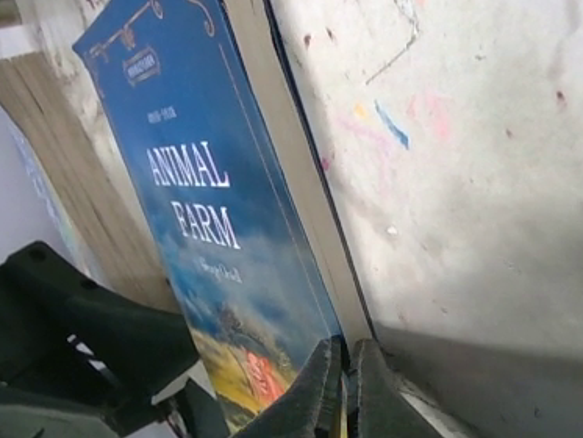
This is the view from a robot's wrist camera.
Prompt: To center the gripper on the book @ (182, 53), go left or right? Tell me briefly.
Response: The book @ (182, 53) is positioned to the gripper's left.

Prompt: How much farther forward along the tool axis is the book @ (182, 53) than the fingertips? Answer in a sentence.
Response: To be level with the book @ (182, 53), the gripper must still advance 55 millimeters.

